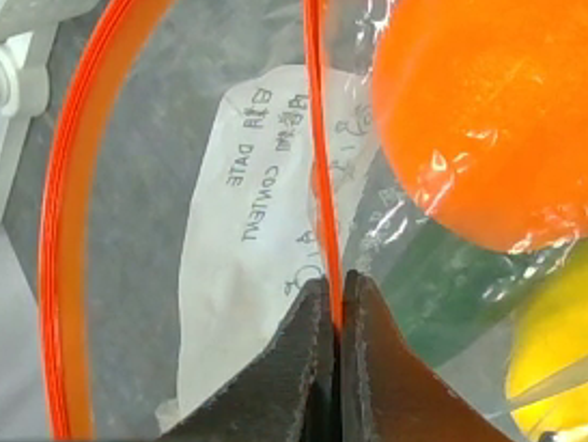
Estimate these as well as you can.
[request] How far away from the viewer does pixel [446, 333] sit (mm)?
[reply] 272 millimetres
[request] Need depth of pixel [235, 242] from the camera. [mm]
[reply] 219 millimetres
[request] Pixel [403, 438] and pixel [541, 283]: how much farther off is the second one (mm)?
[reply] 174 millimetres
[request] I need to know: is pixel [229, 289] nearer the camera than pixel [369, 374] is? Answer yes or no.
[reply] no
